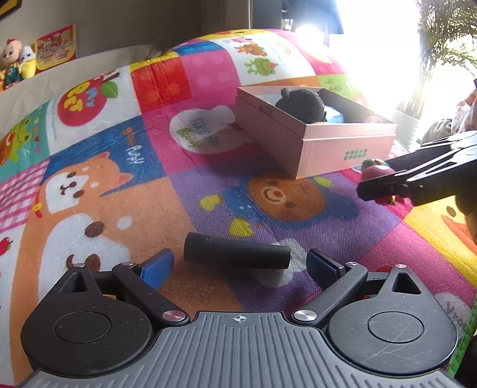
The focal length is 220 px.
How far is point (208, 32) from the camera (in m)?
0.78
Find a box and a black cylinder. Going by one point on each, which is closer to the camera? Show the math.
Box: at (307, 150), depth ≈ 23.4 cm
Black cylinder: at (201, 248), depth ≈ 14.7 cm
Depths: 14.7 < 23.4
Closer to the camera: black cylinder
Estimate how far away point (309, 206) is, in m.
0.22
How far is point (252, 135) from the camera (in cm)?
34.1
